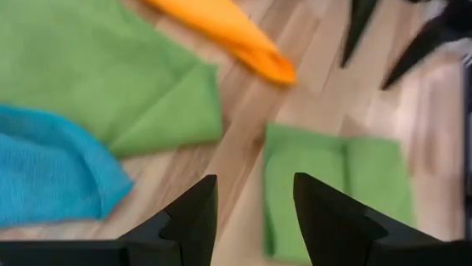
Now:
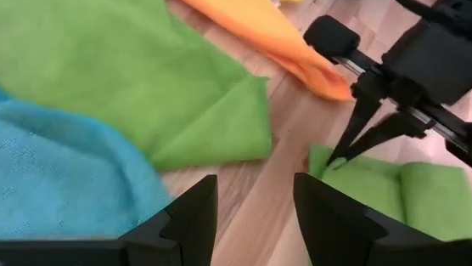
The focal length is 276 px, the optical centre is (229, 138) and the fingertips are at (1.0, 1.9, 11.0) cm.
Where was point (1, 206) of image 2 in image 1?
out of view
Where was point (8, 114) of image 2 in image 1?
out of view
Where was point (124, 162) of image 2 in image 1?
[83, 151]
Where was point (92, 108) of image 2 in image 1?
[47, 102]
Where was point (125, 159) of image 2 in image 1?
[84, 148]
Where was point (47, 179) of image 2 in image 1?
[8, 171]
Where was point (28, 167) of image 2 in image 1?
out of view
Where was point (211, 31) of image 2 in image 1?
[163, 22]
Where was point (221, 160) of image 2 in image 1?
[176, 144]
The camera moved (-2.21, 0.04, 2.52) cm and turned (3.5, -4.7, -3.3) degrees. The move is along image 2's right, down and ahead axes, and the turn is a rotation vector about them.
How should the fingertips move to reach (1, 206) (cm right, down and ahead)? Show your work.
Match in image 1: out of view, so can't triangulate
Depth by eye ≈ 17.5 cm
Right of the camera ≈ -14.7 cm
Down from the camera ≈ 4.4 cm
Offset = (right, down, depth) − fingertips = (-14.7, 4.4, 17.5) − (1.0, 1.9, 11.0) = (-15.7, 2.5, 6.5) cm
Would closing now pinch that exact spot? no
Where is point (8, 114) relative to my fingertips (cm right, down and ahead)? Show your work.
Match in image 1: out of view, so can't triangulate
Depth by eye ≈ 19.3 cm
Right of the camera = (x − centre x) × depth ÷ focal length = (8 − 229) × 19.3 ÷ 276 = -15.5 cm
Down from the camera = (y − centre y) × depth ÷ focal length = (114 − 138) × 19.3 ÷ 276 = -1.7 cm
Offset = (right, down, depth) − fingertips = (-15.5, -1.7, 19.3) − (1.0, 1.9, 11.0) = (-16.5, -3.6, 8.3) cm
Would closing now pinch that exact spot? no
